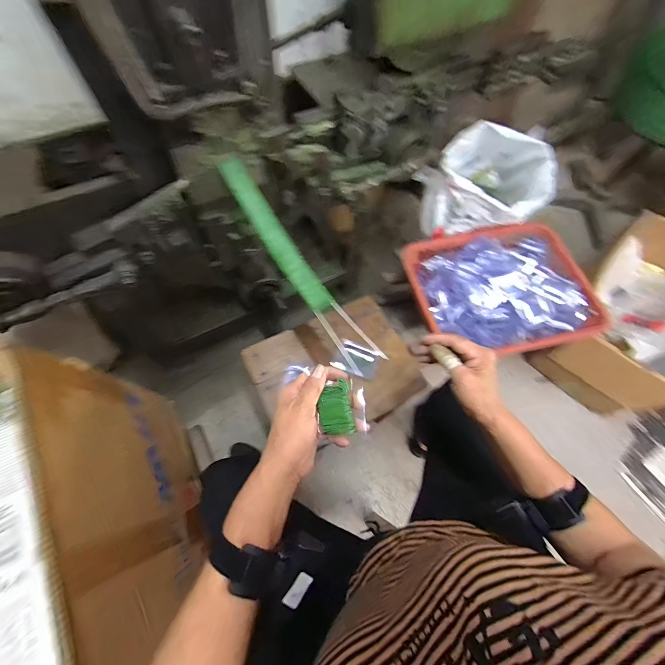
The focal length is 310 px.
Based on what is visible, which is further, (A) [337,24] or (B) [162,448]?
(A) [337,24]

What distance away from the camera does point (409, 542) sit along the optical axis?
412 mm

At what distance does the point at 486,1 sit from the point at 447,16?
2.66 inches

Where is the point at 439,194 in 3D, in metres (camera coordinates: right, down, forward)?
(0.313, -0.404, 0.915)

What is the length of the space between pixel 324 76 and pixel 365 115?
26.8 centimetres

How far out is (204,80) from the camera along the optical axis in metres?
0.43

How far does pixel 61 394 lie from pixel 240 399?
2.171 ft

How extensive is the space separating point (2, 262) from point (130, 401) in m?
0.33

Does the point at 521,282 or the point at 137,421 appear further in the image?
the point at 521,282

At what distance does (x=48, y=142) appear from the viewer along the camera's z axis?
58.1 cm

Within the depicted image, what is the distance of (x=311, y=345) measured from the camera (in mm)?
677

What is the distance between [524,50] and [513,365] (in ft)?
3.15

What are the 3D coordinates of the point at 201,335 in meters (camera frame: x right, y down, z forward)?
(-0.425, 0.010, 1.015)

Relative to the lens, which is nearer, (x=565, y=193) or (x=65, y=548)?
(x=65, y=548)

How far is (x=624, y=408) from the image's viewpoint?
3.180ft

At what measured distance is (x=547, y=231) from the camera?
955 mm

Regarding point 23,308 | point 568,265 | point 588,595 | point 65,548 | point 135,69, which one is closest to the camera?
point 588,595

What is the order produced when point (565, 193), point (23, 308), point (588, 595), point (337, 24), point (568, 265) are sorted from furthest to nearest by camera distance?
point (565, 193), point (568, 265), point (337, 24), point (23, 308), point (588, 595)

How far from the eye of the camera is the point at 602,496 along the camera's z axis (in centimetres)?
108.0

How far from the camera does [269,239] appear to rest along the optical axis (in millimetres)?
524

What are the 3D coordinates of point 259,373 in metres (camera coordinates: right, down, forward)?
(-0.153, 0.086, 0.654)

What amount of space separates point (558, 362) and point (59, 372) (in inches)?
49.37

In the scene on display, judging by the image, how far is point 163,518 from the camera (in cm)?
51.9
